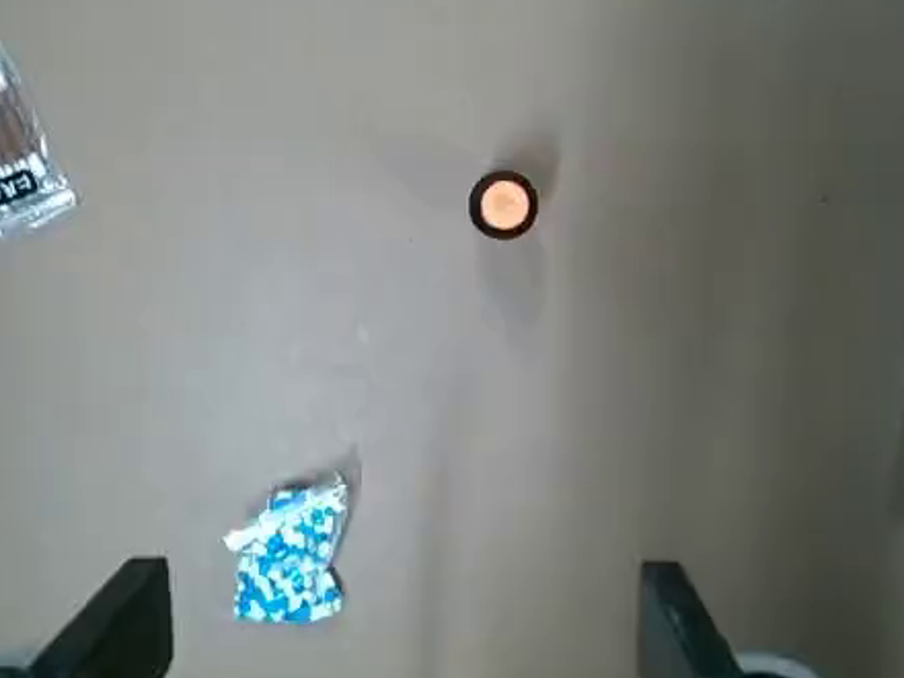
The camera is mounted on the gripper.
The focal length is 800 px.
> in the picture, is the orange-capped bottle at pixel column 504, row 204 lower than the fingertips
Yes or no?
no
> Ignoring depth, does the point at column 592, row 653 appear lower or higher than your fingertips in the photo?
lower
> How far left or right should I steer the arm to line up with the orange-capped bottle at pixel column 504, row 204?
right by 0.035 m
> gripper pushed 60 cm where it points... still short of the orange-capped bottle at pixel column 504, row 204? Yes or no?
no
